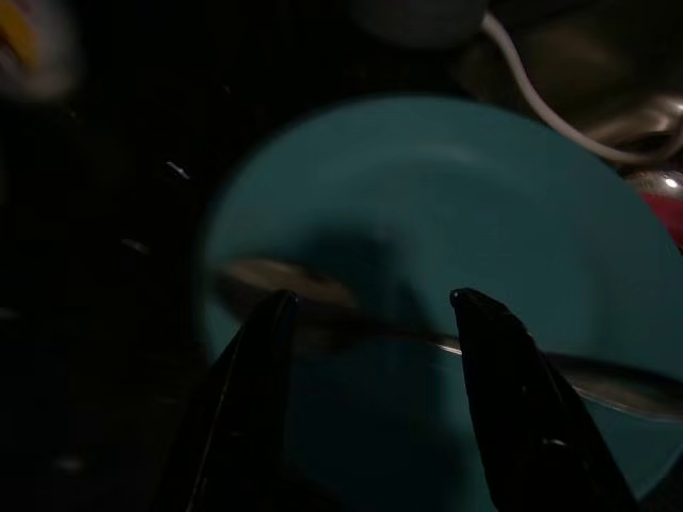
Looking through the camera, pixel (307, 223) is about 21 cm away.
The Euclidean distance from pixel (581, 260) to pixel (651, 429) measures 8 cm.
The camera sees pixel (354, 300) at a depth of 19 cm.
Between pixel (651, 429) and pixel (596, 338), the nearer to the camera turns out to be pixel (651, 429).
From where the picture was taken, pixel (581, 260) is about 21 cm away.
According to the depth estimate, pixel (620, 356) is 18 cm from the camera.
